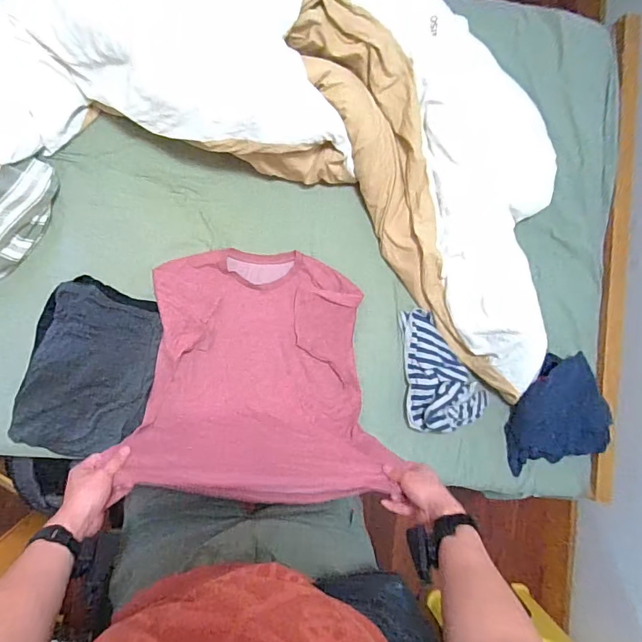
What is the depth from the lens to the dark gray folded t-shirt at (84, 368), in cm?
93.9
